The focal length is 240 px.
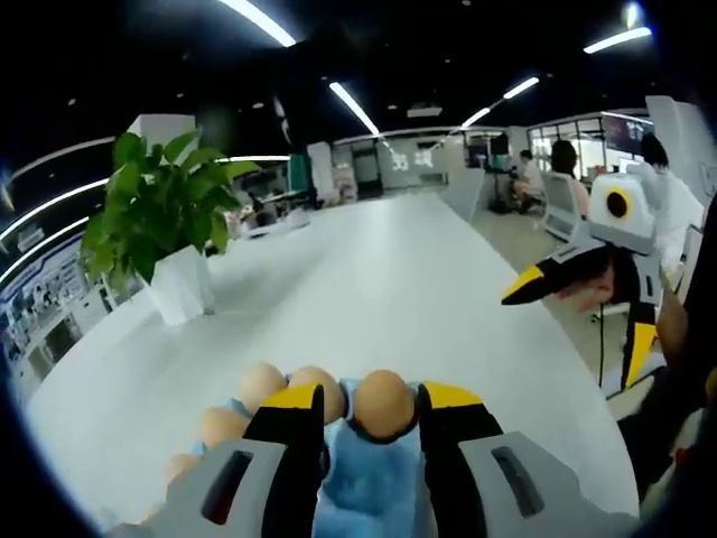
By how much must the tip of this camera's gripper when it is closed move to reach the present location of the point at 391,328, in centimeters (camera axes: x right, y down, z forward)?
(3.1, 1.3, 14.0)

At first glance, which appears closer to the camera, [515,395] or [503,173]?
[515,395]

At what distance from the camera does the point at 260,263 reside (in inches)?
23.05

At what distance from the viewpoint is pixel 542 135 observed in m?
3.64

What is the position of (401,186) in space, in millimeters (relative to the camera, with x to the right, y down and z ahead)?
(848, -2081, 5434)

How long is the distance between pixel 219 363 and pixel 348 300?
20.1 cm

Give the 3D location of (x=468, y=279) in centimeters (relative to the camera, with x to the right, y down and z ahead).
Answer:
(15.5, 1.0, 33.7)

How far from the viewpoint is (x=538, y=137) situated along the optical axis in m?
3.82

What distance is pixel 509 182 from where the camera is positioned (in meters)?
3.54

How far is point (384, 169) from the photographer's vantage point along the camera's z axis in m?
5.36

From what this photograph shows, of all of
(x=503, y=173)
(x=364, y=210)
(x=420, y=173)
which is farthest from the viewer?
(x=420, y=173)

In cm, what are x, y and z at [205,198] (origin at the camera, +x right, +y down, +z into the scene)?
(-25.2, -11.6, 29.8)

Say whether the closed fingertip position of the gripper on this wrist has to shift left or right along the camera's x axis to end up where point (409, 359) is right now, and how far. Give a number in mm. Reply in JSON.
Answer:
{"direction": "right", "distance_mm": 44}

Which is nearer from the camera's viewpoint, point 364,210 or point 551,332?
point 551,332

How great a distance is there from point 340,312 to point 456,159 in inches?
231.71

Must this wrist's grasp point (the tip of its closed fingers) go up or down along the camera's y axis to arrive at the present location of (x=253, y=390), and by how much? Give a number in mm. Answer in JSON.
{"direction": "down", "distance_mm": 32}

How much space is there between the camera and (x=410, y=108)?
4.31 m

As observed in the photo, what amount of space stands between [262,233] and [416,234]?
0.73 metres

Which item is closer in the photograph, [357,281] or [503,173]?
[357,281]

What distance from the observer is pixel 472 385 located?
170 mm

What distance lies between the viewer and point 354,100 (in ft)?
11.97

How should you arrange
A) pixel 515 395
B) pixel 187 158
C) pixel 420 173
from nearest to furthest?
1. pixel 515 395
2. pixel 187 158
3. pixel 420 173

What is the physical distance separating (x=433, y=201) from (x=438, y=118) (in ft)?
16.83

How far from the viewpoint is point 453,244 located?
48.5 cm

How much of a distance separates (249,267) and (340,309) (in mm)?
385

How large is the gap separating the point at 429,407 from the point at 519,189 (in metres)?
4.40

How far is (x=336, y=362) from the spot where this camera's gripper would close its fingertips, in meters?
0.11
